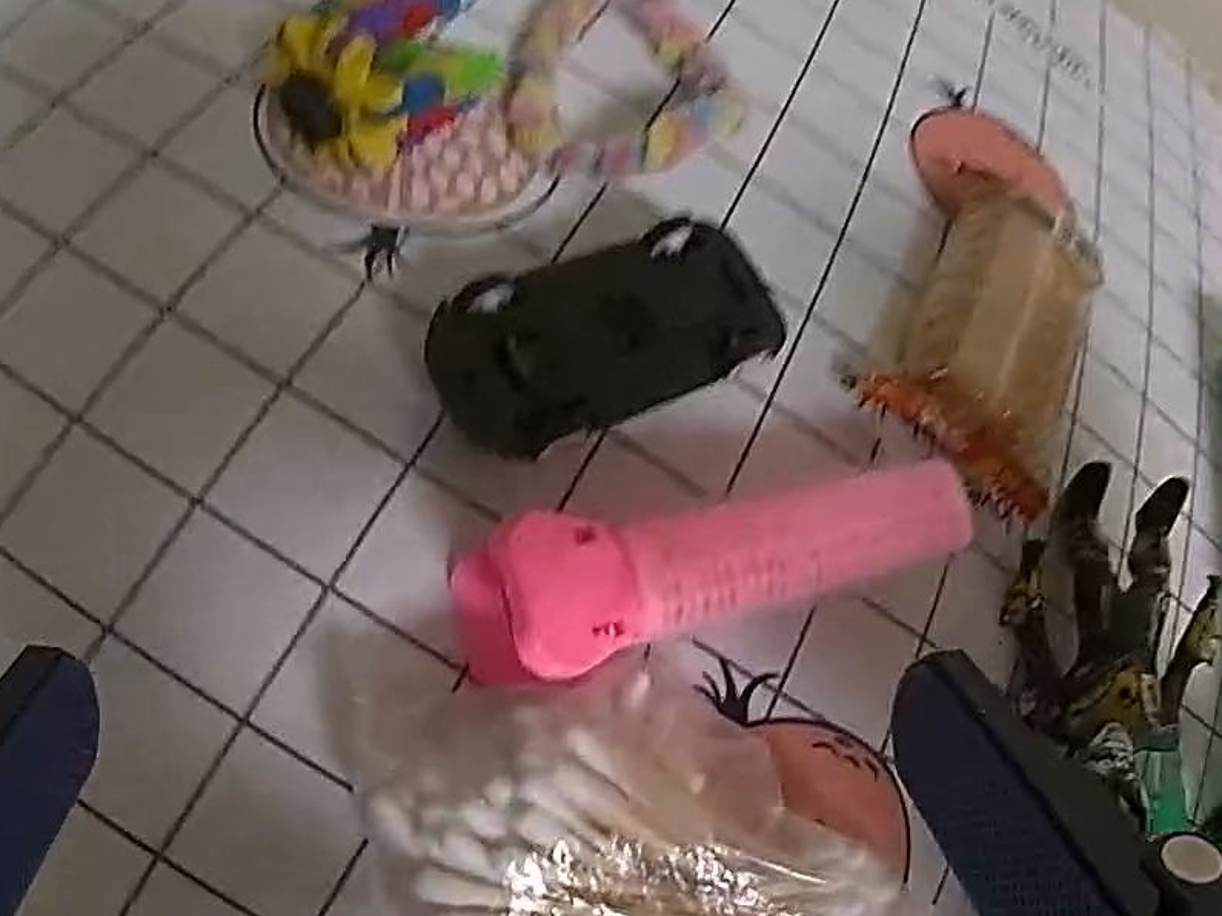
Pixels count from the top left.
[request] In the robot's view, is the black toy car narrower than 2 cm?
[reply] No
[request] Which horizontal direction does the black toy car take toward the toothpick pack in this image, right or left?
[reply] Right
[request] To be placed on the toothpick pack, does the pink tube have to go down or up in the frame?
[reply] Up
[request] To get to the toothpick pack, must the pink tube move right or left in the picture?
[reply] Right
